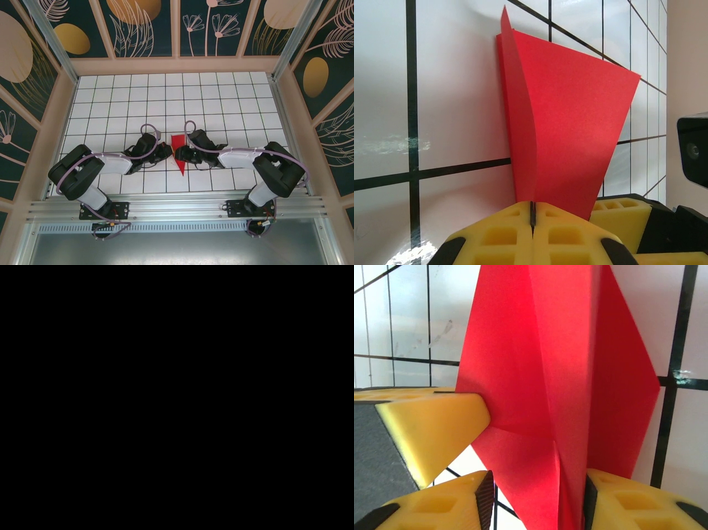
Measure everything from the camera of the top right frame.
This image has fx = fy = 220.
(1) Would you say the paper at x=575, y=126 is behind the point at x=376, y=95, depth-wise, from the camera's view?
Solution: yes
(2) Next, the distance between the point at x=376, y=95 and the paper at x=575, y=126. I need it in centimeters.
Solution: 9.3 centimeters
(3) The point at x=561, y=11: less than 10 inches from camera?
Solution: yes
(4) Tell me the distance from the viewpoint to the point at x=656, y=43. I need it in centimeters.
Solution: 44.5 centimeters
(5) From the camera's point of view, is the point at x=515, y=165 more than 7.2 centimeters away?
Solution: yes
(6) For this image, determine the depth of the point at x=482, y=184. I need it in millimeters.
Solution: 120 millimeters
